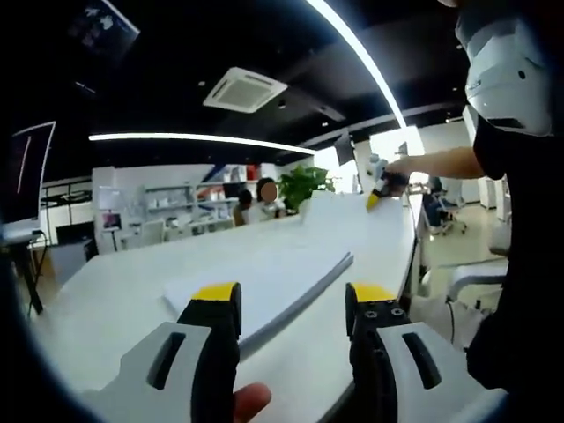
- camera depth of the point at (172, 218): 4.4 m
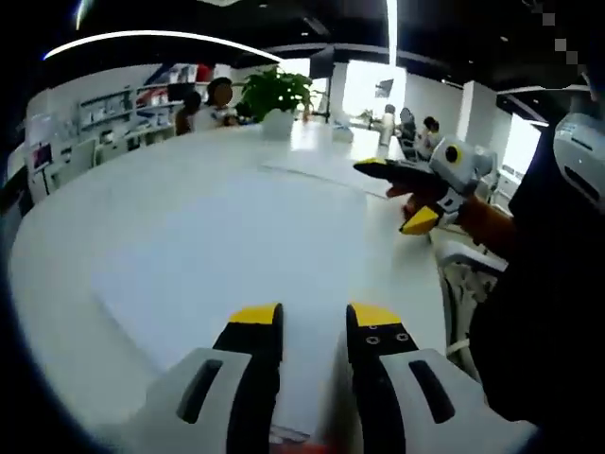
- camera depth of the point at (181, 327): 0.1 m
